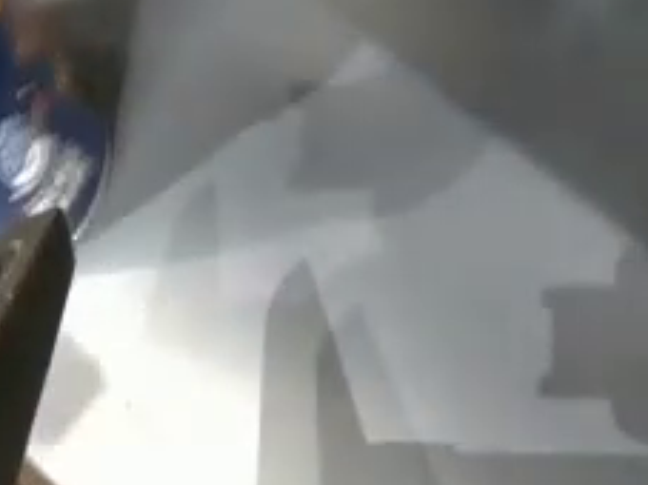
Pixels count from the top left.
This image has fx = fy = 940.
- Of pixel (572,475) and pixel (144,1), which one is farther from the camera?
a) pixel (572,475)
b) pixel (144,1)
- b
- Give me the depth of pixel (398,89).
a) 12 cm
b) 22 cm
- b
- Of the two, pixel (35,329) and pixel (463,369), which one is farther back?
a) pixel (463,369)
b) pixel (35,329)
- a
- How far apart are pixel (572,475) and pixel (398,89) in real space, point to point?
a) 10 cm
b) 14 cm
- a
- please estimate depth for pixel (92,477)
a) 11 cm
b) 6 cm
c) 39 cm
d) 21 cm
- d
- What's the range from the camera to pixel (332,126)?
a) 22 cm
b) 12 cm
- a
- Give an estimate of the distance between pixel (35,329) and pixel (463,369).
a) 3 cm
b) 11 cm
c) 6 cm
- b
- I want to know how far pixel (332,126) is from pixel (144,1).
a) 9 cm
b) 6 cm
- b
